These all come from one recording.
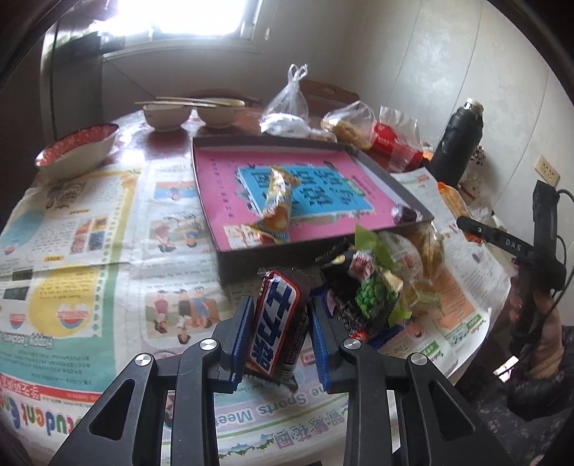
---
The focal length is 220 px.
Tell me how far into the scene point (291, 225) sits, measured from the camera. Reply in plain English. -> The estimated depth of point (291, 225) from the camera is 229 mm.
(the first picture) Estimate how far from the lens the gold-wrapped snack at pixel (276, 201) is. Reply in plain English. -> Relative to the camera, the gold-wrapped snack at pixel (276, 201) sits at a depth of 204 mm.
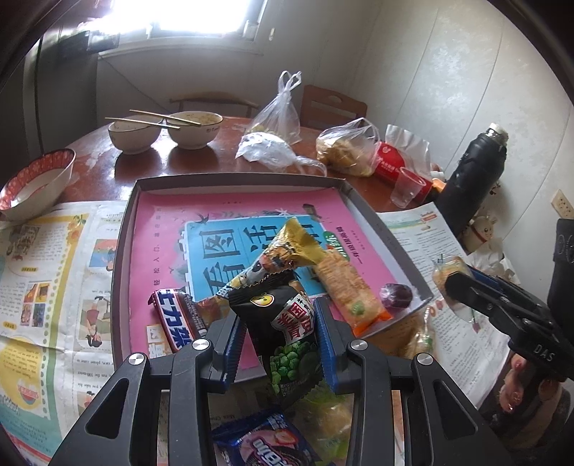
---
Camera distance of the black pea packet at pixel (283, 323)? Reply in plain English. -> The range from the camera to the black pea packet at pixel (283, 323) is 98 mm.
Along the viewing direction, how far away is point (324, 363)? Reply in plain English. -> Measured from the camera, point (324, 363) is 82 mm away.
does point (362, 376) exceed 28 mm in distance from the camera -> Yes.
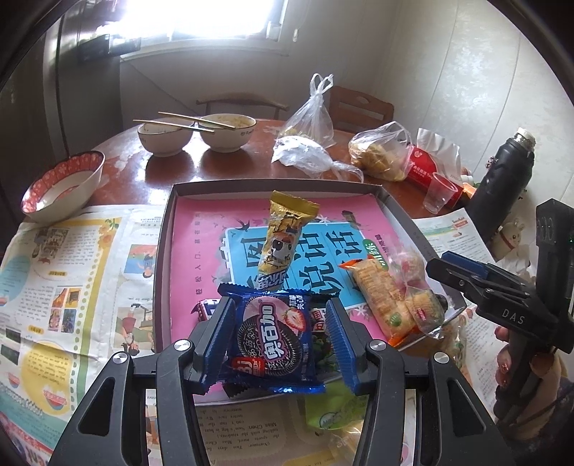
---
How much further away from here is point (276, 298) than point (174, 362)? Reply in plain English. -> Taking point (174, 362) as the reference, point (276, 298) is farther away by 76 mm.
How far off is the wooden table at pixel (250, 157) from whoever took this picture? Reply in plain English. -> Relative to the camera, the wooden table at pixel (250, 157) sits at a depth of 397 mm.
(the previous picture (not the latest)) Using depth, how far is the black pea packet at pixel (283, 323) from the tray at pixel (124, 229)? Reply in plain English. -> Taking depth into account, the black pea packet at pixel (283, 323) and the tray at pixel (124, 229) are 173 mm apart.
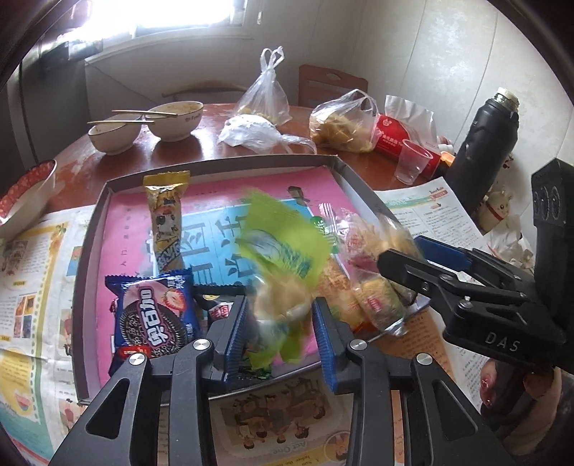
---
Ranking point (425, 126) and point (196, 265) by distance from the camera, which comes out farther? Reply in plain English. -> Of point (425, 126) and point (196, 265), the more distant from the viewpoint is point (425, 126).
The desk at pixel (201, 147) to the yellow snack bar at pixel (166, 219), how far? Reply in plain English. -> The vector from the desk at pixel (201, 147) to the yellow snack bar at pixel (166, 219) has a length of 256 mm.
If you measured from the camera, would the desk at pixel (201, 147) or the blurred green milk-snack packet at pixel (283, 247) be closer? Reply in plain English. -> Between the desk at pixel (201, 147) and the blurred green milk-snack packet at pixel (283, 247), the one more in the foreground is the blurred green milk-snack packet.
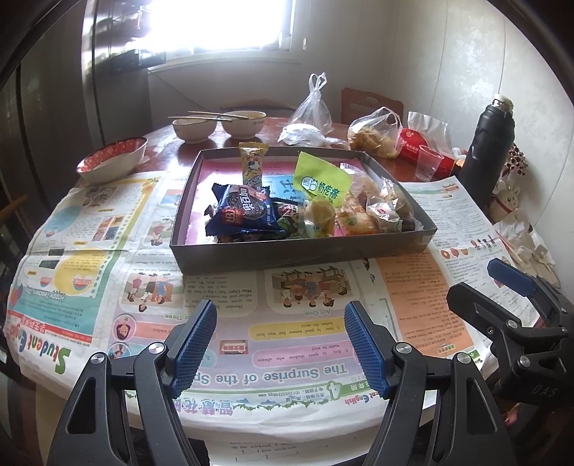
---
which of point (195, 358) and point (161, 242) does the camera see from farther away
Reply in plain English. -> Seen from the camera, of point (195, 358) and point (161, 242) the further one is point (161, 242).
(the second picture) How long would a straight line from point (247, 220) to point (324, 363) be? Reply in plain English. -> The actual distance between point (247, 220) and point (324, 363) is close to 200 mm.
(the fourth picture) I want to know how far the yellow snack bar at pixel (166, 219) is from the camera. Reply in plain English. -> The z-distance from the camera to the yellow snack bar at pixel (166, 219) is 142 mm.
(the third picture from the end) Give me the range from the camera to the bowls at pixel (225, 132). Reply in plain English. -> The camera is separated from the bowls at pixel (225, 132) by 342 mm.
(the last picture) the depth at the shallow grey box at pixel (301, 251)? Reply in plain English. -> Relative to the camera, the shallow grey box at pixel (301, 251) sits at a depth of 207 mm.
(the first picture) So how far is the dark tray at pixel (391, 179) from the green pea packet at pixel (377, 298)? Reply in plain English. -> Measured in 3D, the distance from the dark tray at pixel (391, 179) to the green pea packet at pixel (377, 298) is 271 mm.
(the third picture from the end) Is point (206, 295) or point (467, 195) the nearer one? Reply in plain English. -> In the comparison between point (206, 295) and point (467, 195), the closer to the camera is point (206, 295).
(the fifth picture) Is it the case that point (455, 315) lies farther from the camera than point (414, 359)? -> Yes.
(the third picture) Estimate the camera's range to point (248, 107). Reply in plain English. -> Point (248, 107) is at a depth of 1051 mm.
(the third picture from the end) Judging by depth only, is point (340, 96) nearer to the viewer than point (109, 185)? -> No.
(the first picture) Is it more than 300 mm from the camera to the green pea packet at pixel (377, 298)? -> No.
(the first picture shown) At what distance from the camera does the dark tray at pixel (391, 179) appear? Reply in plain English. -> The distance between the lens and the dark tray at pixel (391, 179) is 335 mm.
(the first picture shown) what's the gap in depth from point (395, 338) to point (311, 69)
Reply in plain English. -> Relative to point (395, 338), point (311, 69) is further back by 930 mm.
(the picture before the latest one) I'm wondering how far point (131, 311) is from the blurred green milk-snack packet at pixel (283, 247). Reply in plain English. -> Taking depth into account, the blurred green milk-snack packet at pixel (283, 247) and point (131, 311) are 97 mm apart.
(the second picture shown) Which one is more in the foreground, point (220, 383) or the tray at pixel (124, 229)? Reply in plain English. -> Between the tray at pixel (124, 229) and point (220, 383), the nearer to the camera turns out to be point (220, 383).
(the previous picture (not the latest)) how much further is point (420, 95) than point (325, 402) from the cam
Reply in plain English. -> Point (420, 95) is more remote from the camera than point (325, 402) by 550 mm.
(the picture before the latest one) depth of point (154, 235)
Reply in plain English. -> The scene depth at point (154, 235) is 144 mm.
